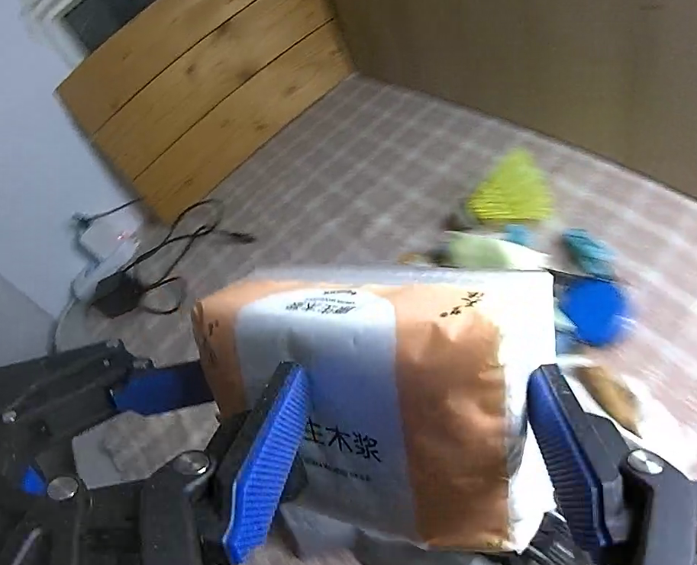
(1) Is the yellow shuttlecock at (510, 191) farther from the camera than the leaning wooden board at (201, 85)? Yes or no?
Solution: no
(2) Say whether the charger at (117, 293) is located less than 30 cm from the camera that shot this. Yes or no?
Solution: no
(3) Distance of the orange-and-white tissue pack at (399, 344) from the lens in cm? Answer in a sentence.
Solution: That's 10.6 cm.
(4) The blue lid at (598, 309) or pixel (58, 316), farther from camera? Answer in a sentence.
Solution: Pixel (58, 316) sits farther back.
